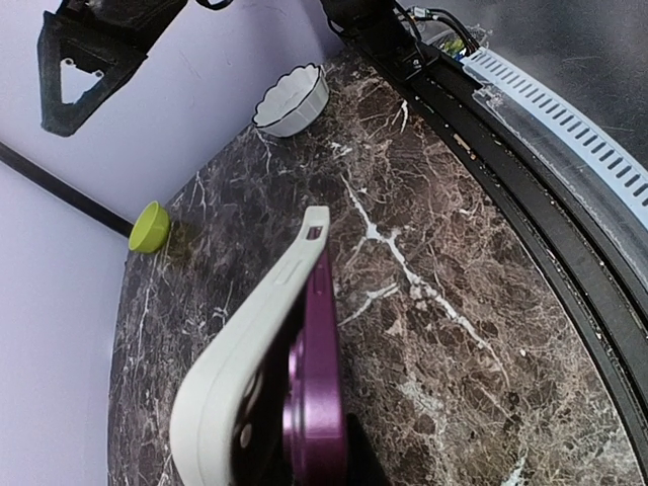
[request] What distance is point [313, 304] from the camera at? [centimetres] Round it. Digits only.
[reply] 9
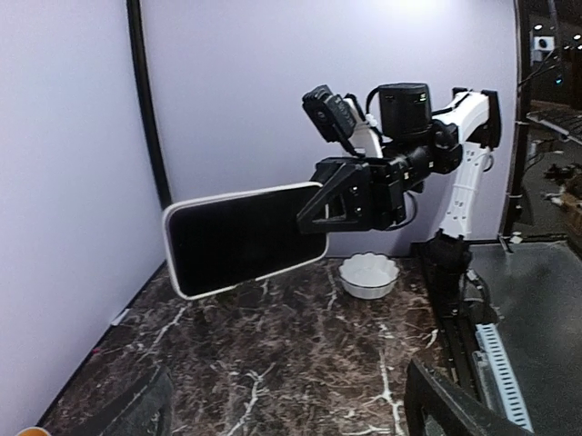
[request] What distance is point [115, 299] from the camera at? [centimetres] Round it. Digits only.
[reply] 69
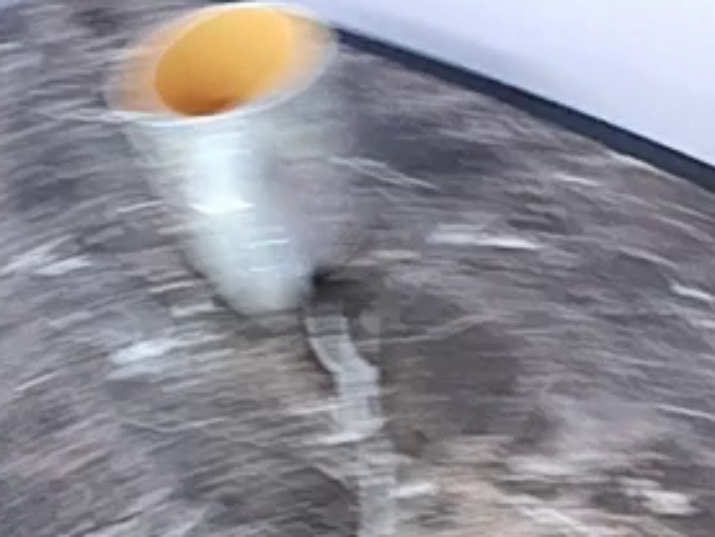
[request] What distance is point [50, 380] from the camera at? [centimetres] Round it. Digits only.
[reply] 44
